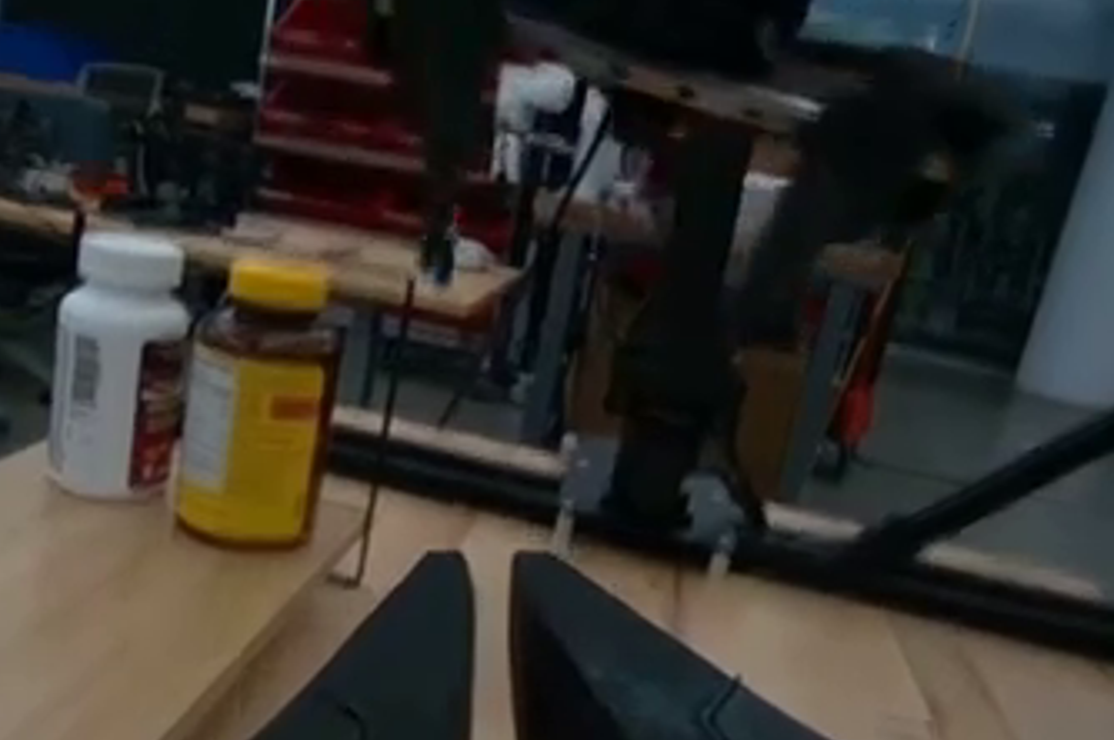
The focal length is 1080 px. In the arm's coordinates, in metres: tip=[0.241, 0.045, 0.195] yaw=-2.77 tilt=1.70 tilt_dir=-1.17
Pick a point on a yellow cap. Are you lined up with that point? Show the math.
Yellow cap: pixel (278, 285)
Spot straight below the gripper: below the picture
Offset right in the picture ≈ -0.072 m
Offset up in the picture ≈ 0.402 m
Picture right, in the arm's axes = (cos(yaw), sin(yaw)) = (cos(-2.77), sin(-2.77)) = (-0.932, -0.363)
Picture up, in the arm's axes = (-sin(yaw), cos(yaw)) = (0.363, -0.932)
Move = offset right × picture right + offset up × picture up = -0.072 × (-0.932, -0.363) + 0.402 × (0.363, -0.932) = (0.213, -0.349) m
Goal = tip + move = (0.241, 0.045) + (0.213, -0.349) = (0.454, -0.304) m
Distance to move = √(0.213² + (-0.349)²) = 0.409 m
Lined up (within 0.02 m)? 0.409 ≥ 0.02, so no
